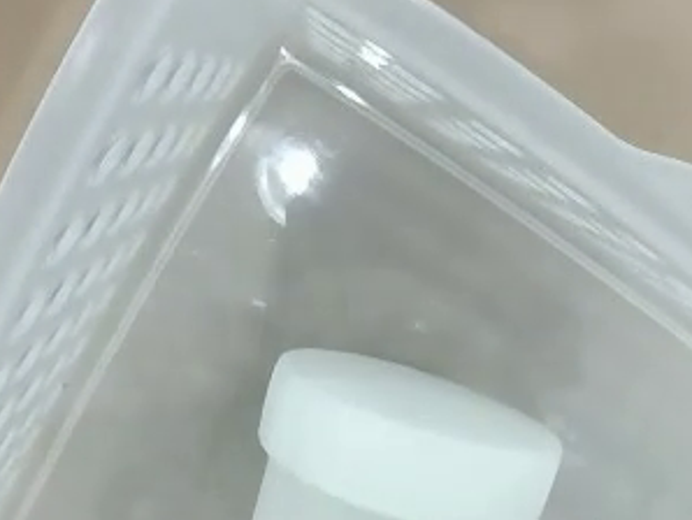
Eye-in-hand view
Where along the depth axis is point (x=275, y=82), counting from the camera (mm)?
163
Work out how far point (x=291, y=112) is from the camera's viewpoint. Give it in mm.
164
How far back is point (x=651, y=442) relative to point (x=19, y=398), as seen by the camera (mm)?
46
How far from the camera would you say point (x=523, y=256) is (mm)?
169
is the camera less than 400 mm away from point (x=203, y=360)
yes
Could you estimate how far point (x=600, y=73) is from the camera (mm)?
162
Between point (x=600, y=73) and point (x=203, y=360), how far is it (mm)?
101
